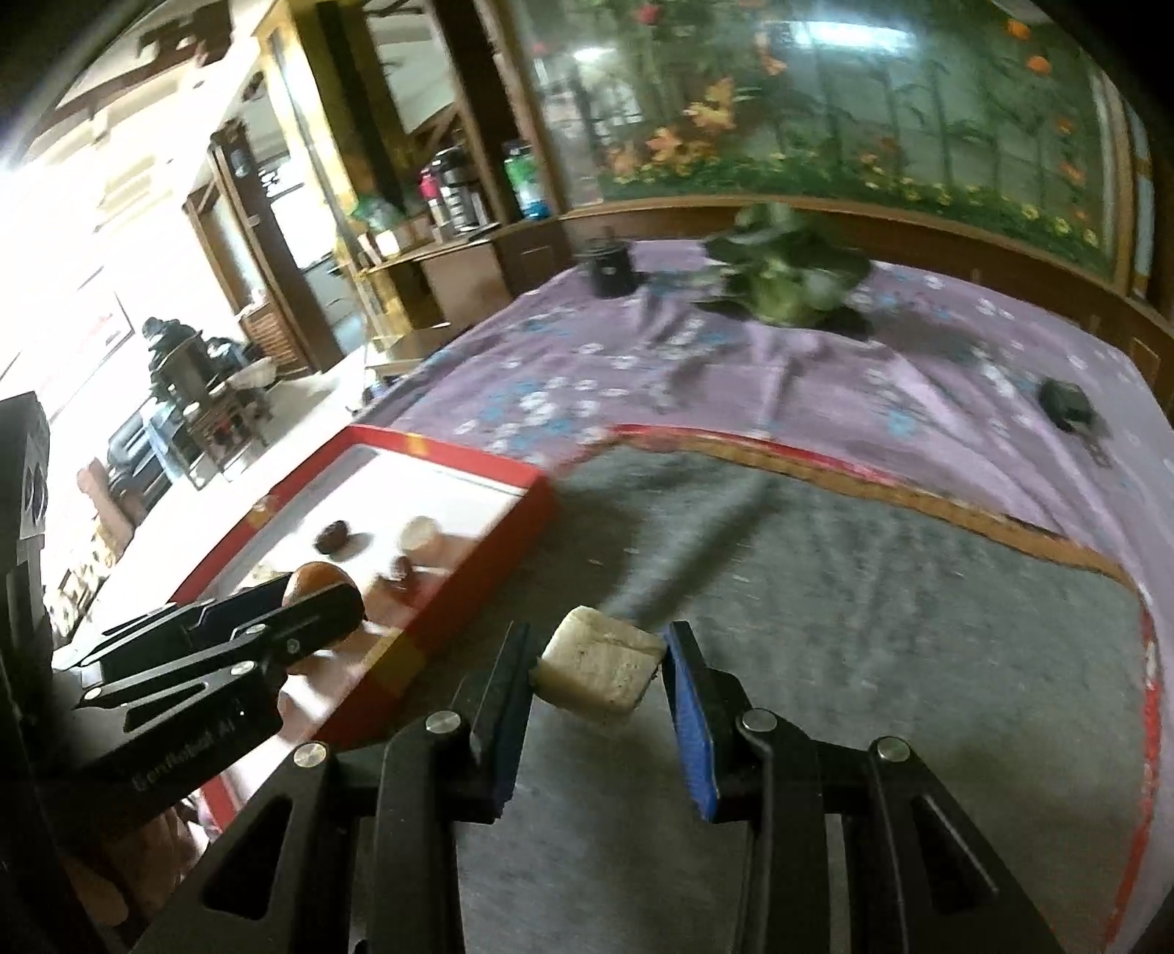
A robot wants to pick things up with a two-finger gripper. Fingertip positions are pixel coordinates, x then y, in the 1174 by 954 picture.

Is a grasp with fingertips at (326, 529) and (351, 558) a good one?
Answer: Yes

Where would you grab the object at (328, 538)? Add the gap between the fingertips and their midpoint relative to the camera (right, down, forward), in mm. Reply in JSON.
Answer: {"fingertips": [[307, 568], [365, 515]], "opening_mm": 58, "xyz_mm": [-181, 14, 285]}

